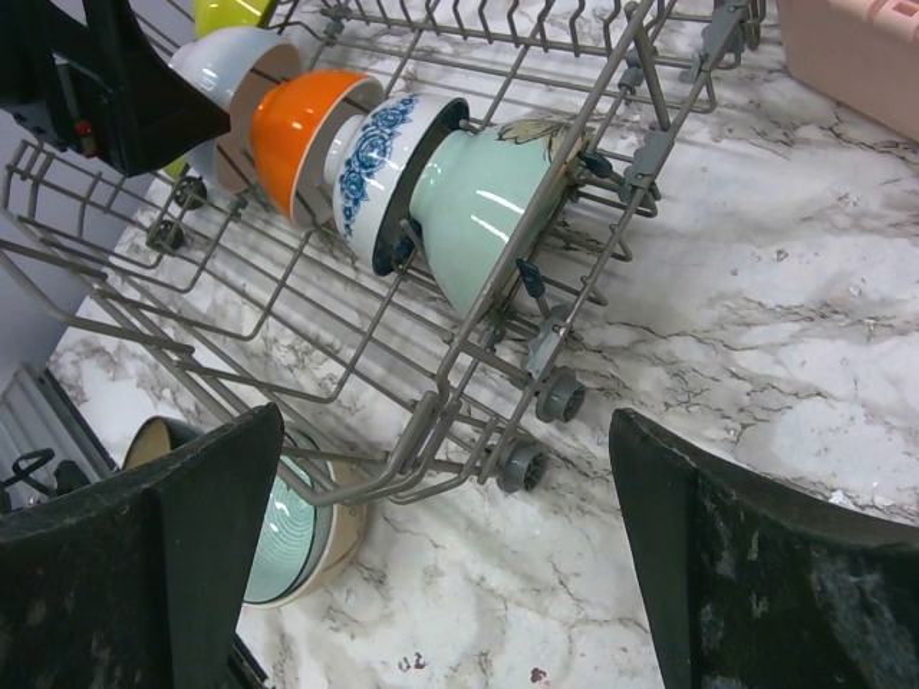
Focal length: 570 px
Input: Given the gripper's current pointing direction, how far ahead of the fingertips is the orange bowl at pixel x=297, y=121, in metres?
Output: Roughly 0.253 metres.
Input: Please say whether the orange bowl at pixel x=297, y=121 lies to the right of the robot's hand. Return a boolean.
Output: False
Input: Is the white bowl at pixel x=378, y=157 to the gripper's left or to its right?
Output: Easy: left.
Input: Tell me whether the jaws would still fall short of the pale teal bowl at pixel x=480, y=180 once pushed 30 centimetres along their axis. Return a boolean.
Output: False
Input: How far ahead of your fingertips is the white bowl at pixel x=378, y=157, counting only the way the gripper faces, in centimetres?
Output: The white bowl at pixel x=378, y=157: 19.0 centimetres.
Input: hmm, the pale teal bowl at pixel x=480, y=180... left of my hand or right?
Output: The answer is right.
